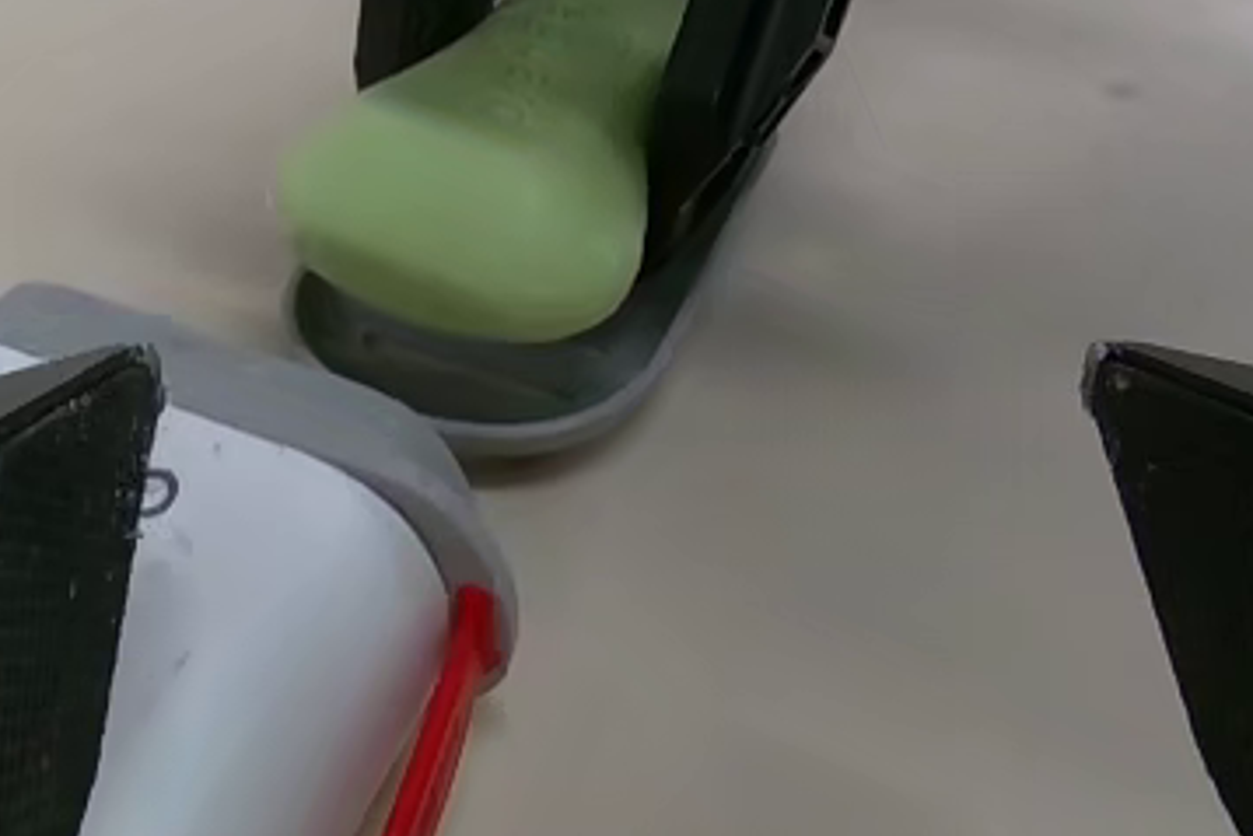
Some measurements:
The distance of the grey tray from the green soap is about 3.2 centimeters.
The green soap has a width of 3.8 centimeters.
